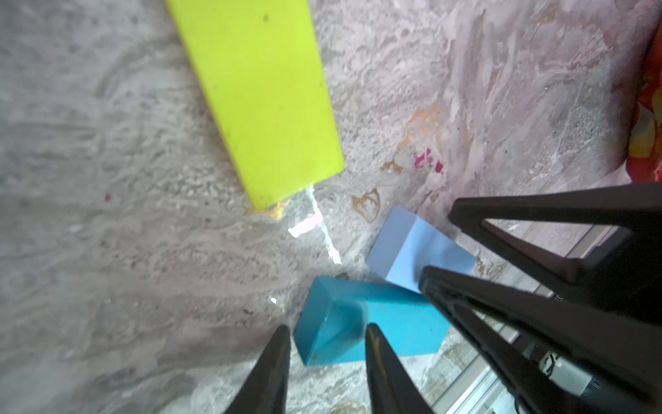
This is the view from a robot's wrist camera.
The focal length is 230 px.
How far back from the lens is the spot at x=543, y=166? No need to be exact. 17 centimetres.
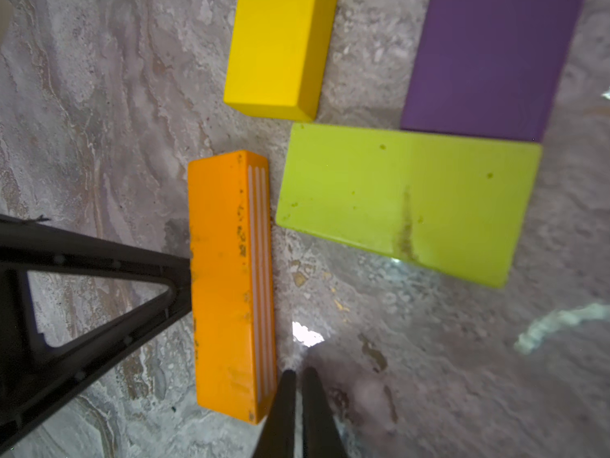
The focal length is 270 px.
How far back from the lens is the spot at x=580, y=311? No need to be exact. 7 centimetres.
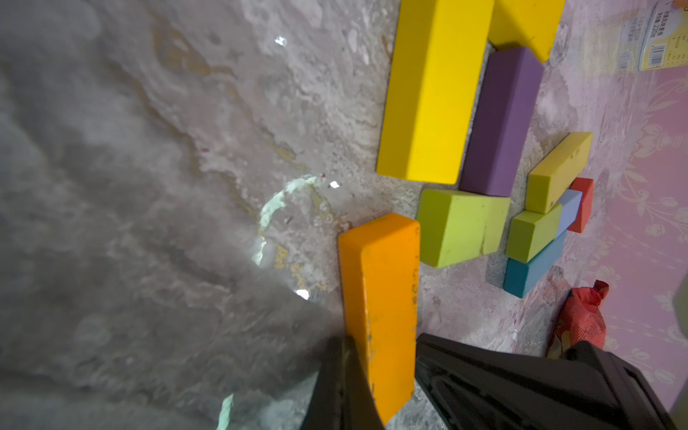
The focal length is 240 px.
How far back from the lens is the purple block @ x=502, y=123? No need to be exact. 11 centimetres.
